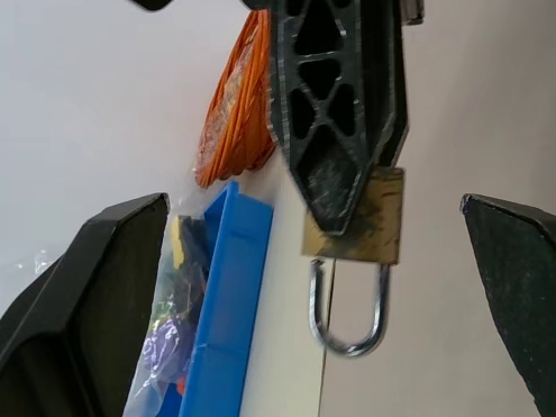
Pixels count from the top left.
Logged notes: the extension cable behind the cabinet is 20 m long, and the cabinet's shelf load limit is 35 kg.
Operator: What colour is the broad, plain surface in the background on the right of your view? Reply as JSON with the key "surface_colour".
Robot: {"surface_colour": "light grey"}
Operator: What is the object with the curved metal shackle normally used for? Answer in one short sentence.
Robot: It is normally used to lock things such as gates, lockers or boxes.
Operator: The point at (548,219) vs the point at (5,390), which is nearer the lens? Reply in plain English.
Robot: Out of the point at (548,219) and the point at (5,390), closest to the camera is the point at (5,390).
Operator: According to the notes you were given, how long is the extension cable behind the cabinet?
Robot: 20 m
Operator: the depth at the brass padlock at (357,216)? Round it. Reply in plain English.
Robot: The range from the camera to the brass padlock at (357,216) is 0.10 m.
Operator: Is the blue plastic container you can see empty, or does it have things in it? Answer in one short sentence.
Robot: The blue container has things in it, including some in clear plastic bags.
Operator: farther from camera: the point at (246,331) than the point at (39,106)? (yes/no)
Robot: no
Operator: Farther one, the point at (69,255) or the point at (28,177)? Reply in plain English.
Robot: Looking at the point at (69,255) and the point at (28,177), the one further back is the point at (28,177).
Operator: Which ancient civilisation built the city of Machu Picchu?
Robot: The Inca
